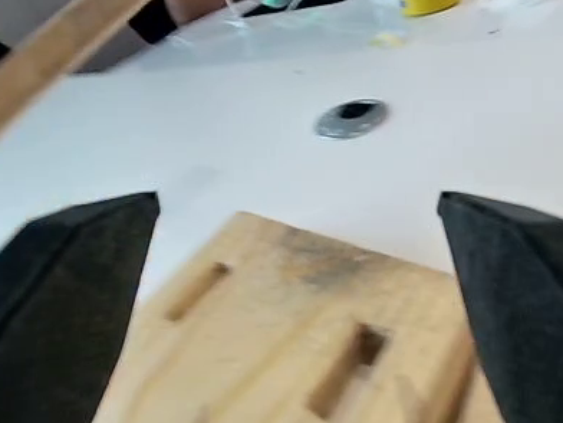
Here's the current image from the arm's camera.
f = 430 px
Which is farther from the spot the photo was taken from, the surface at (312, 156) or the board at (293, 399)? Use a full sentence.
Comparing how far the surface at (312, 156) and the board at (293, 399) are from the camera, the farther is the surface at (312, 156).
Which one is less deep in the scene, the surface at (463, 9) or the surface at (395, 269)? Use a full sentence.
The surface at (463, 9) and the surface at (395, 269) differ in depth, and the closer of them is the surface at (395, 269).
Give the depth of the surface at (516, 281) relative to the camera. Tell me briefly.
The surface at (516, 281) is at a depth of 69 mm.
